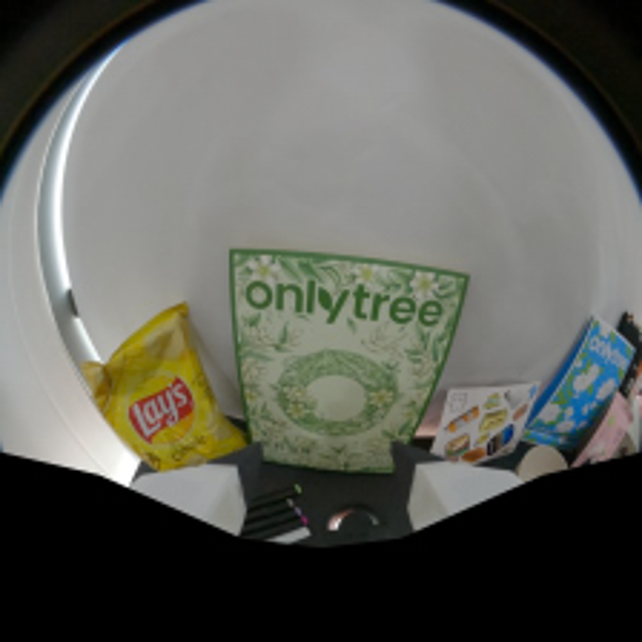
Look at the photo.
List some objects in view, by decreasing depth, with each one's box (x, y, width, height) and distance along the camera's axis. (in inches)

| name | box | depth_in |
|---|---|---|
| green onlytree bag | [229, 249, 238, 224] | 9.0 |
| yellow chip bag | [80, 304, 169, 166] | 8.6 |

